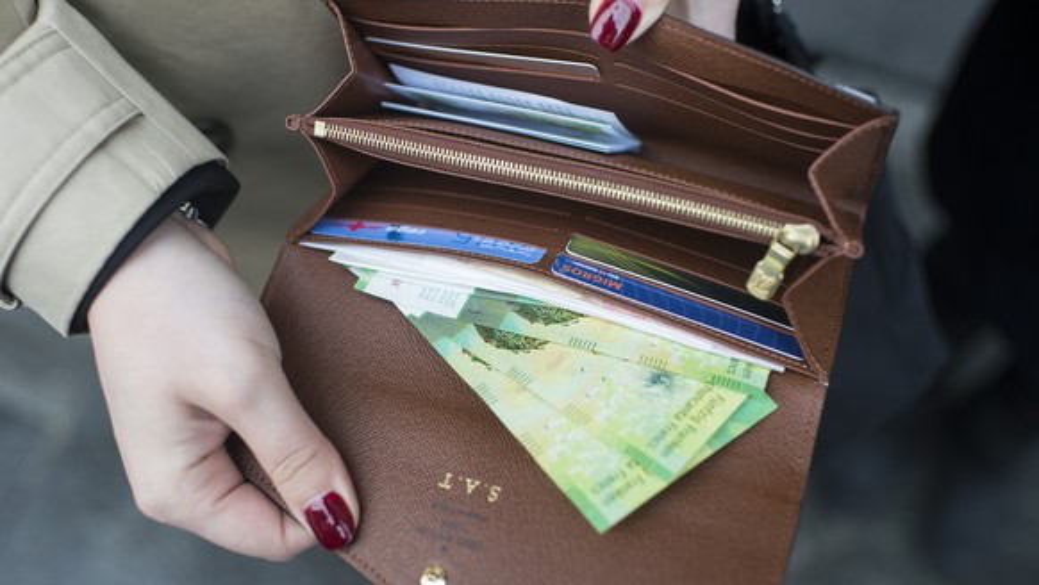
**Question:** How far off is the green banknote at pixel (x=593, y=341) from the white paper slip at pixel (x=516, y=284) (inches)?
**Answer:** 1.2 inches

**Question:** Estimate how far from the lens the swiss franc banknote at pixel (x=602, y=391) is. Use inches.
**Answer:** 17.6 inches

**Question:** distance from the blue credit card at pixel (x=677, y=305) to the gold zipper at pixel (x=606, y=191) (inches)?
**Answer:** 1.7 inches

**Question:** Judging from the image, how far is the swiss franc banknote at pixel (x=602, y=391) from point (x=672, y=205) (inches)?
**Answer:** 2.5 inches

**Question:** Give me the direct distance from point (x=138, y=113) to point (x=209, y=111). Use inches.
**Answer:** 2.6 inches

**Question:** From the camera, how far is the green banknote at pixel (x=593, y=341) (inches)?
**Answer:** 18.0 inches

